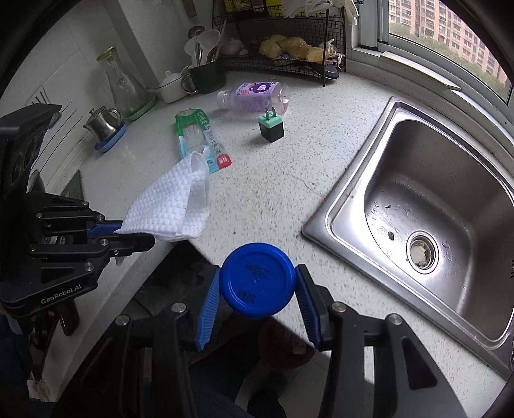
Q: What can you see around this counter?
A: There's a sink, a wire basket with food, a purple-tinted bottle, a green and white packet, a white cloth, a small metal pot, a glass pitcher and a holder of utensils.
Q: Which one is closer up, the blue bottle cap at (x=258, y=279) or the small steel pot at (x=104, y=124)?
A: blue bottle cap
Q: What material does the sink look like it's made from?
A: The sink appears to be made of stainless steel.
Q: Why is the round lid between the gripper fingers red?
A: It's actually blue, not red.
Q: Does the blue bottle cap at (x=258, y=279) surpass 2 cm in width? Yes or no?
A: yes
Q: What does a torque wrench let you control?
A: How tightly a bolt is turned.
